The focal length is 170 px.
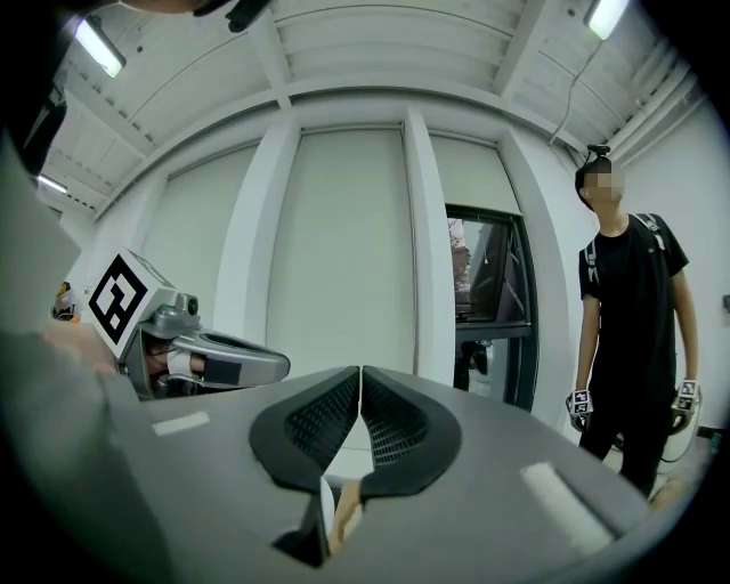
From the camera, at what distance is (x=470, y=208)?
951 mm

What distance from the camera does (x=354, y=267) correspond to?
35.19 inches

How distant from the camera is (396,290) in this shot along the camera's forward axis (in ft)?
2.814

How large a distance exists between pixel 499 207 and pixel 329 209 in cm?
113.1

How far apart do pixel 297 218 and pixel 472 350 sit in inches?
57.71

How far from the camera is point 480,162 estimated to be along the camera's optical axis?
1.004m

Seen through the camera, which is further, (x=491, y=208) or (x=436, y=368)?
(x=491, y=208)

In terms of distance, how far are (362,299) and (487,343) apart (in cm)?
98.9

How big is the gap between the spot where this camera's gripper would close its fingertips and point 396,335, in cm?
75.2

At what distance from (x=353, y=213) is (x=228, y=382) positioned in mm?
977

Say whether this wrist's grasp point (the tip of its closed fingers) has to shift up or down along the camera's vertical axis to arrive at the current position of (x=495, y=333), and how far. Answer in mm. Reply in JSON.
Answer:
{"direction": "down", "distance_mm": 229}

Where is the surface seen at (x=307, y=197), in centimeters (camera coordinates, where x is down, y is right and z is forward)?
(-56.5, -36.8, 98.4)

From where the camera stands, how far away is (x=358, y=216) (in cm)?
94.0

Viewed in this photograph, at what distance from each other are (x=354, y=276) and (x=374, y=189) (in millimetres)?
554

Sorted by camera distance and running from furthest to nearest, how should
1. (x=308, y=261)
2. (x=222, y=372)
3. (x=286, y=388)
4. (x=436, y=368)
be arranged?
(x=308, y=261)
(x=436, y=368)
(x=222, y=372)
(x=286, y=388)

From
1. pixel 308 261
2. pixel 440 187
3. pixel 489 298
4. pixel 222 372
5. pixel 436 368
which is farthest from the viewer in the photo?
pixel 489 298

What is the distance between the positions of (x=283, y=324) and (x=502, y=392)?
5.323 feet

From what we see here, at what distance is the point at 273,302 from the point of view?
896mm

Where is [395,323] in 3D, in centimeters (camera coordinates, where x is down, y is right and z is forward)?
(17.8, 14.5, 83.0)

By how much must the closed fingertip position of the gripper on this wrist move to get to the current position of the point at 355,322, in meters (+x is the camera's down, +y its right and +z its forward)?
(0.121, -0.045, 0.740)

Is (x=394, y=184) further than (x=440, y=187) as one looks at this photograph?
Yes

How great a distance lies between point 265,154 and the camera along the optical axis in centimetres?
85.8

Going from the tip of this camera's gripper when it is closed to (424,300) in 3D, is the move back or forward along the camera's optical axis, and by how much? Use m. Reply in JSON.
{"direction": "forward", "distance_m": 0.634}

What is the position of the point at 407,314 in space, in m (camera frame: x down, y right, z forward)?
(0.133, 0.209, 0.834)

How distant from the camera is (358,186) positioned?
0.974m

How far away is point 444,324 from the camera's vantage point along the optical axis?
62.4cm
